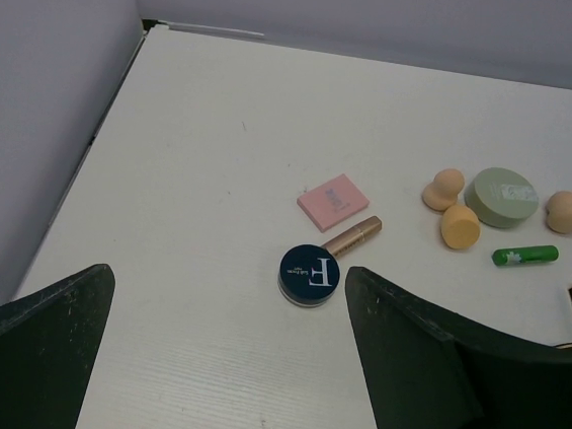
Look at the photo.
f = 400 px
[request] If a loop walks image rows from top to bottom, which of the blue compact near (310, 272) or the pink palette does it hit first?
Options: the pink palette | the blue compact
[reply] the pink palette
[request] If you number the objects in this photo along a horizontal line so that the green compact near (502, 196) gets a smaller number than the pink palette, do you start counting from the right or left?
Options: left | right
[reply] right
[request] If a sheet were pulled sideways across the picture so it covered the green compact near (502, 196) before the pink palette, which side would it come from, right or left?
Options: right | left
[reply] right
